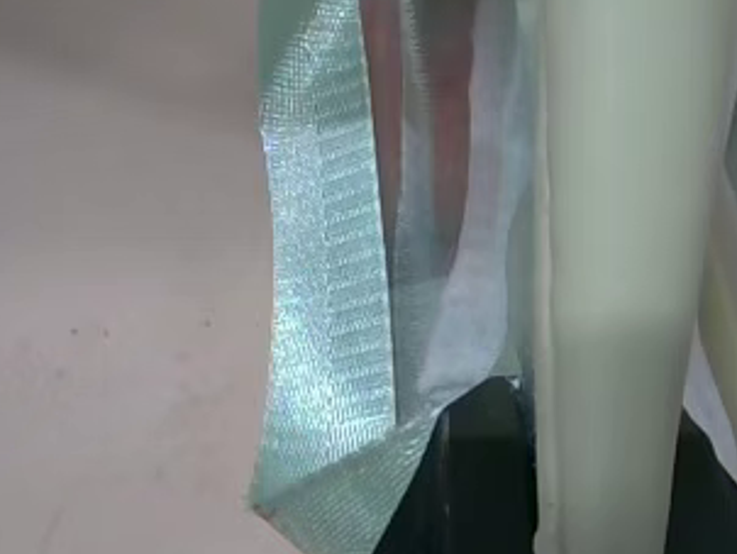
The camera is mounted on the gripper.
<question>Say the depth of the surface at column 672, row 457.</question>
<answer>About 2.5 in from the camera.</answer>
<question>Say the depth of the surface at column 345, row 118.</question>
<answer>About 6.1 in from the camera.</answer>
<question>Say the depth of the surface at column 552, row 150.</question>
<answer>About 2.6 in from the camera.</answer>
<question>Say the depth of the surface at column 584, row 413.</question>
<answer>About 2.4 in from the camera.</answer>
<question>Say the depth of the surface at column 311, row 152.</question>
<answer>About 6.2 in from the camera.</answer>
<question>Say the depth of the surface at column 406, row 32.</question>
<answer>About 5.6 in from the camera.</answer>
